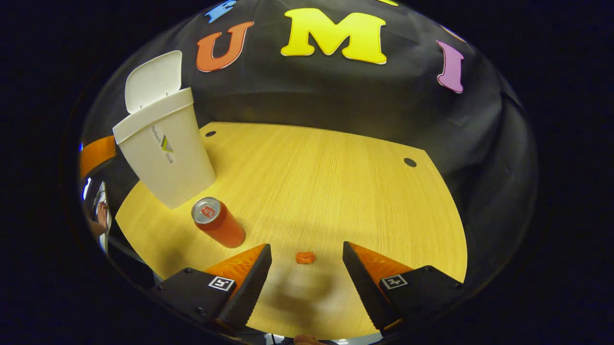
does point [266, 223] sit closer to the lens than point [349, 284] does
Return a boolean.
False

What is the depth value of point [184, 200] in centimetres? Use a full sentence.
The camera is separated from point [184, 200] by 29.8 cm.

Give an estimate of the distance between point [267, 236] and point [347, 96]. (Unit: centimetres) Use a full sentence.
Point [347, 96] lies at a distance from point [267, 236] of about 54.0 cm.

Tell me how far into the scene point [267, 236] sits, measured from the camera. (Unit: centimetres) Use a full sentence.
By my estimate, point [267, 236] is 27.0 cm from the camera.

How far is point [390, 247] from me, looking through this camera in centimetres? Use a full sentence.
The camera depth at point [390, 247] is 25.2 cm.

